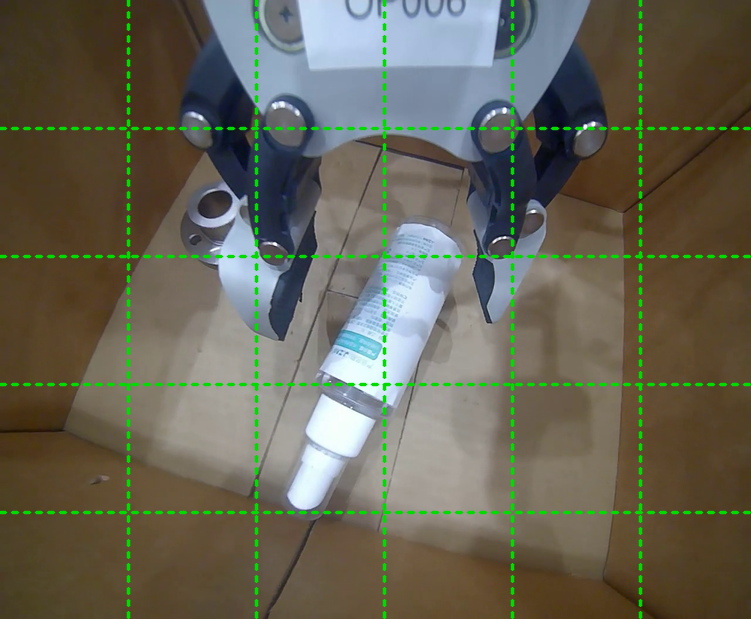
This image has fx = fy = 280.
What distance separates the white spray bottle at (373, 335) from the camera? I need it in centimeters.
11.5 cm from the camera.
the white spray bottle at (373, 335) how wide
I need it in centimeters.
Somewhere near 3.6 cm.
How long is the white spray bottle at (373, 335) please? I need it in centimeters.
Around 13.6 cm long.
